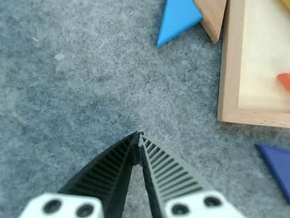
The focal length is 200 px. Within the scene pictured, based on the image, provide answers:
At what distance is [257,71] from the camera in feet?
0.448

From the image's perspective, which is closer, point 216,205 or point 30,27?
point 216,205

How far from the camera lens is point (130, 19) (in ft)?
0.451

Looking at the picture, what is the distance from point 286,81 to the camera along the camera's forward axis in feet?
0.438

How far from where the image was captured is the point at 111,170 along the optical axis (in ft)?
0.313

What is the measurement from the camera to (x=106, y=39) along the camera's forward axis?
137mm

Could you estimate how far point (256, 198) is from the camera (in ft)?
0.440

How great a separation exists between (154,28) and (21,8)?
0.089 m

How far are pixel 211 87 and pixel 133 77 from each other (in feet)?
0.171

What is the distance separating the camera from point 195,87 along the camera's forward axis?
13.7cm

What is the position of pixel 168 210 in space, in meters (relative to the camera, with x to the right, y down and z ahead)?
(0.008, 0.033, 0.068)

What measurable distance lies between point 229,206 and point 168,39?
100 mm

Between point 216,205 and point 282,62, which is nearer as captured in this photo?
point 216,205

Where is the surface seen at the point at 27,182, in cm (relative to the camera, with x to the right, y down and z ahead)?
(-7.5, 4.7, 13.1)

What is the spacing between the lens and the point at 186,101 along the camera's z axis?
13.6 centimetres

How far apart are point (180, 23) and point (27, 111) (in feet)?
0.373
